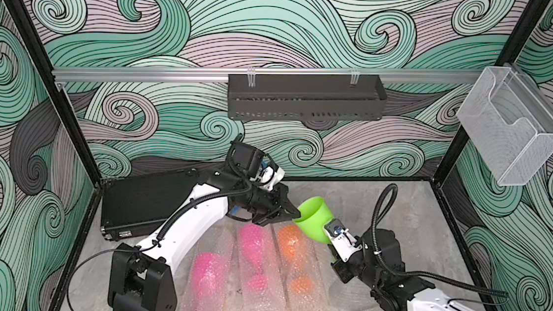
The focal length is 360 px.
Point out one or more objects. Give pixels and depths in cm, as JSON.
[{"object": "pink wine glass", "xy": [209, 268], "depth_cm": 91.5}]
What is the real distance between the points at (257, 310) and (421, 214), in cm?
61.8
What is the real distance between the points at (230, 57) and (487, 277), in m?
0.951
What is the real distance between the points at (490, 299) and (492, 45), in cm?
68.0
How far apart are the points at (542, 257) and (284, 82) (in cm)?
76.0
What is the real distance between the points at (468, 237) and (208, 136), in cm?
87.8
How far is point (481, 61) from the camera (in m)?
0.964
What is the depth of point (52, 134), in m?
1.014
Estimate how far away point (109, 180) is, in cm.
126.7
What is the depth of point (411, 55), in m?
0.949
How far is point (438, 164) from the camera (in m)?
1.232
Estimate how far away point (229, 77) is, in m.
0.943
